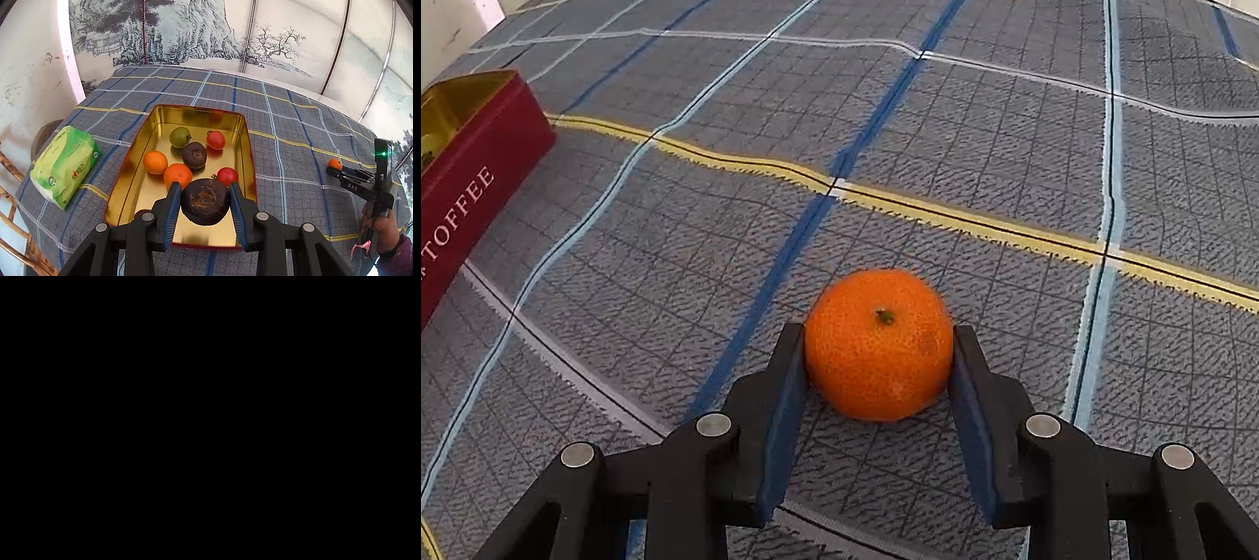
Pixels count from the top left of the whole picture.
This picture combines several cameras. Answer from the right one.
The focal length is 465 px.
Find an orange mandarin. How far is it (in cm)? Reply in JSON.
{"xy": [880, 355], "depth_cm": 9.9}
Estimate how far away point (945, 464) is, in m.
0.109
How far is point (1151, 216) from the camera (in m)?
0.155
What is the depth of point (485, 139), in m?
0.178
